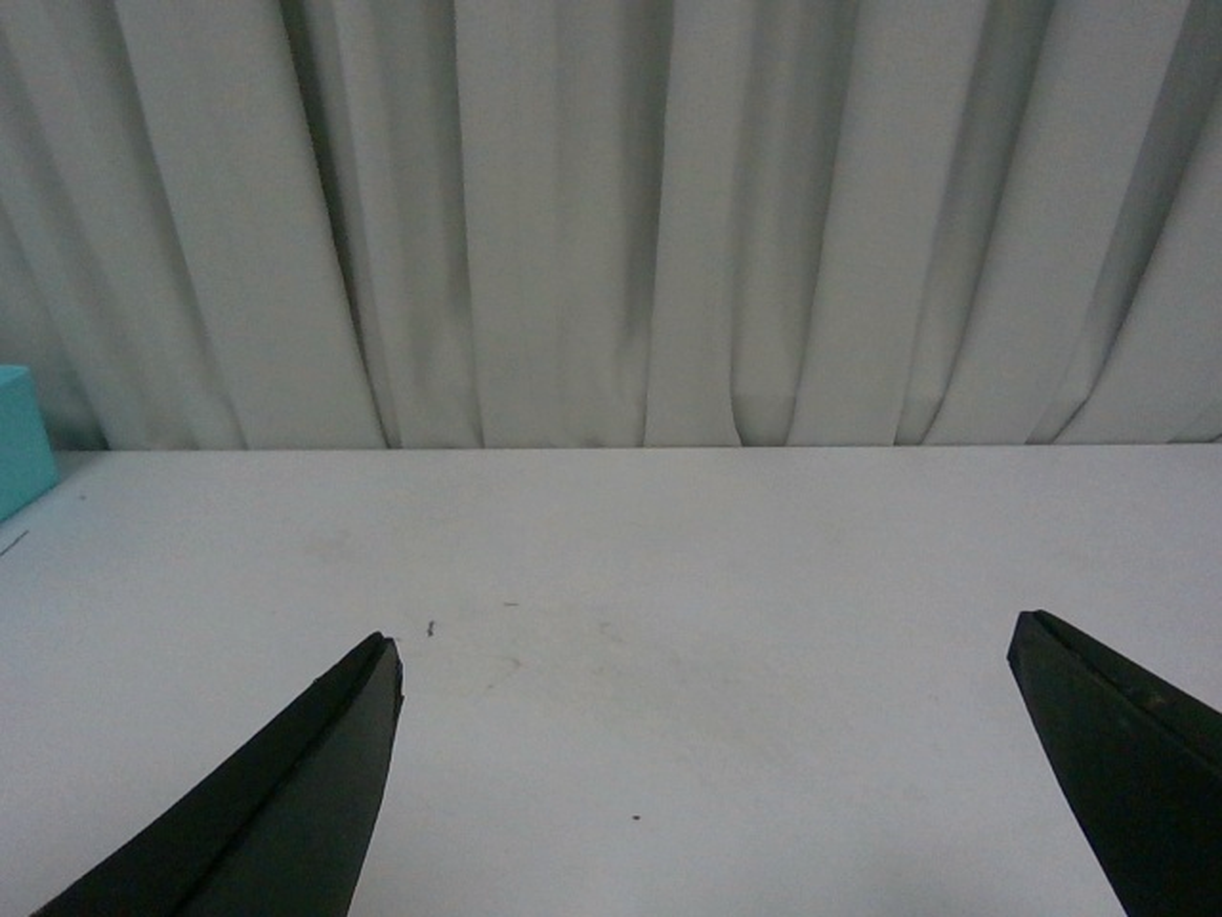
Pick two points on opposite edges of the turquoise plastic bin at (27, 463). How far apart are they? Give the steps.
True size ≈ 10.2 cm
Opposite edges: (28, 375), (28, 503)
Size in the image = 503 - 375 = 128 px
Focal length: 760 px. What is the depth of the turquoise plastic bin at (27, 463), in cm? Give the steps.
Depth = focal length * true size / size in the image = 760 * 10.2 / 128 = 60.6 cm
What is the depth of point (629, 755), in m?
0.395
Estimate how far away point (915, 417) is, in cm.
64.8
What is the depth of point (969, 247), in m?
0.575
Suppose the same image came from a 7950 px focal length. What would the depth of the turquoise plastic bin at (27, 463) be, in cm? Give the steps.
Depth = focal length * true size / size in the image = 7950 * 10.2 / 128 = 633.5 cm
